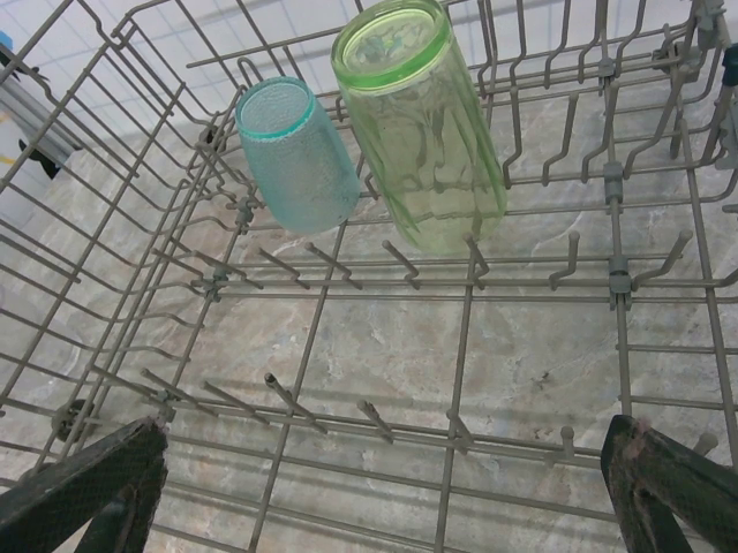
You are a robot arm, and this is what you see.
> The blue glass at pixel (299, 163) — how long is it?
114mm end to end.
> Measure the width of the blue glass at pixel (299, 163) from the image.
Around 65mm across.
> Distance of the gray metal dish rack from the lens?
Estimated at 364mm.
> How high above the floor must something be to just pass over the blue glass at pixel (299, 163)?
Its top is 148mm up.
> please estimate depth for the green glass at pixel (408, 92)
Approximately 211mm.
